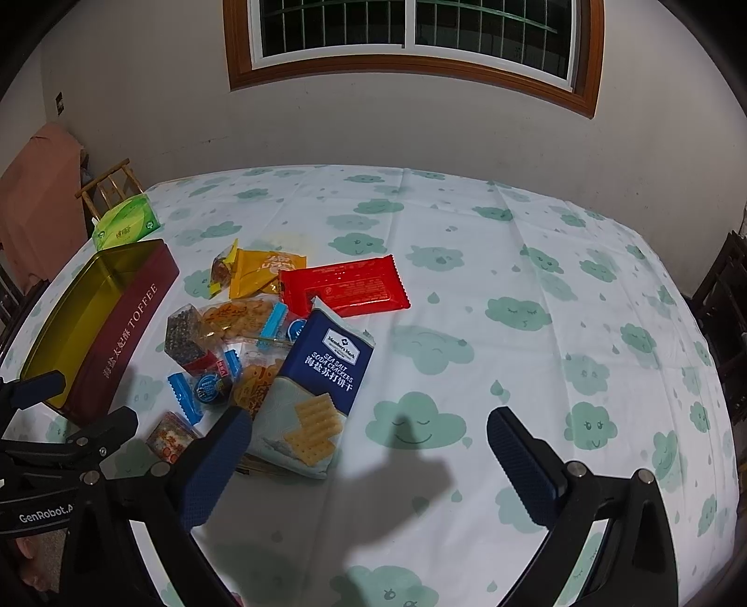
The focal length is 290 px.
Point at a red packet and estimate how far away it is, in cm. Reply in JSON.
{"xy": [343, 287], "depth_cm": 25.5}
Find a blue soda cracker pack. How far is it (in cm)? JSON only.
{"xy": [322, 387], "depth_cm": 18.3}
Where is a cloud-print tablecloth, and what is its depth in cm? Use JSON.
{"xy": [536, 290], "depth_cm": 27.9}
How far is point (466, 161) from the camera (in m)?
0.990
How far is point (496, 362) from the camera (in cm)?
22.3
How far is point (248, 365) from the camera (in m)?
0.200
